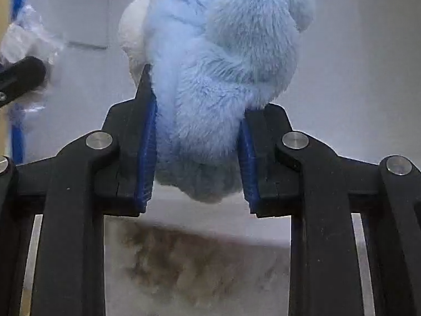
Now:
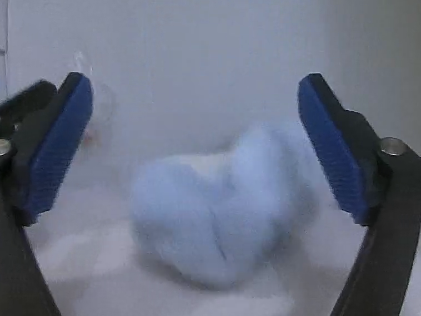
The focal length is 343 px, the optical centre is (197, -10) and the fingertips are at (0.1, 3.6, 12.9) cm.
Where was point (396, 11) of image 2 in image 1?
[412, 21]
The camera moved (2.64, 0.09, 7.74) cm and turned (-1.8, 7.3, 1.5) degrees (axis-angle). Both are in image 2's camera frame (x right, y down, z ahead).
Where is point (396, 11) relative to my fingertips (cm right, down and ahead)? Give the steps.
Match in image 1: (412, 21)
Lens distortion: too large to triangulate
Depth ≈ 16.0 cm
Right of the camera ≈ 10.6 cm
Down from the camera ≈ 1.1 cm
From the fingertips = (right, down, depth) - fingertips = (10.6, 1.1, 16.0) - (0.1, 3.6, 12.9) = (10.5, -2.5, 3.1) cm
If I closed now, would that point be between the fingertips? no
